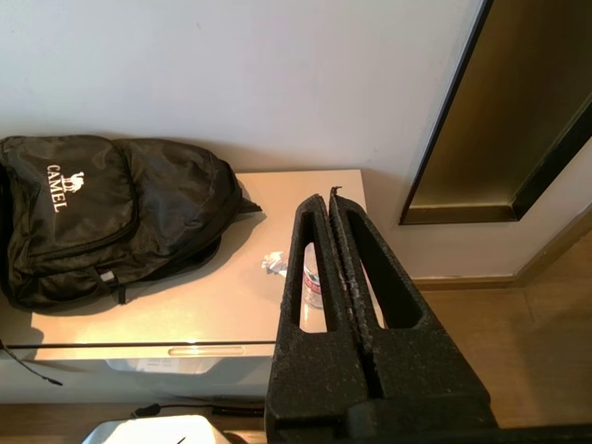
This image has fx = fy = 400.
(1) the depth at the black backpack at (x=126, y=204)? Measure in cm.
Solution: It's 66 cm away.
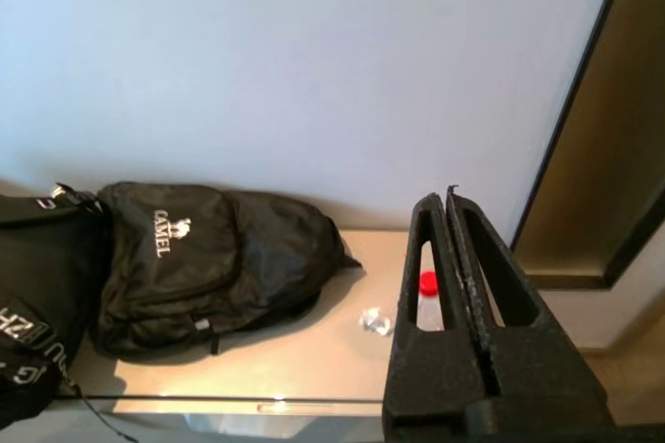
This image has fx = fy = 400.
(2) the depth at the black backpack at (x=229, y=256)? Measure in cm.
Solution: It's 67 cm away.
